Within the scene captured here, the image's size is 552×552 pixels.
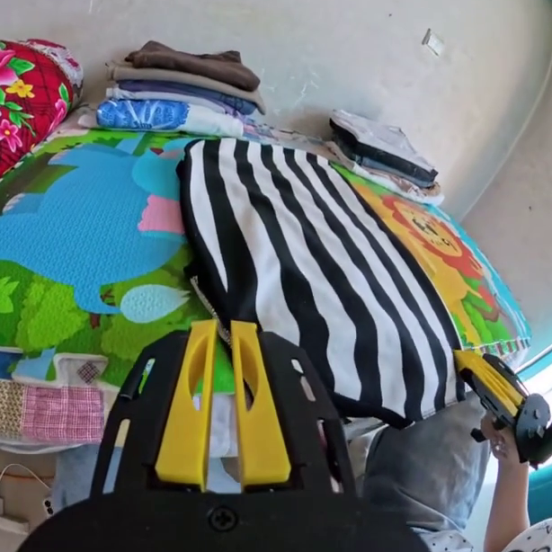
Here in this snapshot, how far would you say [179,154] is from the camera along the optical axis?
20.26 inches

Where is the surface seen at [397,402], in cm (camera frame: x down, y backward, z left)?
(14.8, -27.2, -15.8)

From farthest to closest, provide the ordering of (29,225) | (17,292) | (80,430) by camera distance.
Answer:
(29,225) > (17,292) > (80,430)

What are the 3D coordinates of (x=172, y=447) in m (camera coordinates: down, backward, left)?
(0.047, -0.055, 0.028)

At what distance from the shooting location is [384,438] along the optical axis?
54.7cm

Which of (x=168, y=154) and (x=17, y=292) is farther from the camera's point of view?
(x=168, y=154)

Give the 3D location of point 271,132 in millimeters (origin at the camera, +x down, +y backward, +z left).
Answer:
(-594, -978, 1)

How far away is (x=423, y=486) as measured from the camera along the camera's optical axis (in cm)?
36.9

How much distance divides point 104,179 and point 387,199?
780 millimetres

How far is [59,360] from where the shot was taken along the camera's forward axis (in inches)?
6.21

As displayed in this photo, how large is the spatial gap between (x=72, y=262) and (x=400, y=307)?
0.435 meters

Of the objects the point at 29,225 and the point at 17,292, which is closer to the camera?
the point at 17,292

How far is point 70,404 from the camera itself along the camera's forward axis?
155 millimetres

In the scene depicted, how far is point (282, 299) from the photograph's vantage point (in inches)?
11.07

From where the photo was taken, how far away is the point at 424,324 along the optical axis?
0.354m

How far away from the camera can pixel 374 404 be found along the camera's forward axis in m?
0.261

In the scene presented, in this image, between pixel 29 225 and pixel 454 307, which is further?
pixel 454 307

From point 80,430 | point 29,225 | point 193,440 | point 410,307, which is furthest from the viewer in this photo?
point 410,307

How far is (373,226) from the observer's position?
1.734ft

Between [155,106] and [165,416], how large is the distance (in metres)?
0.741

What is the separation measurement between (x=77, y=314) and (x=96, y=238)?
0.367ft

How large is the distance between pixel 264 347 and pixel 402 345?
0.274 meters

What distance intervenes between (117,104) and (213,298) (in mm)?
638
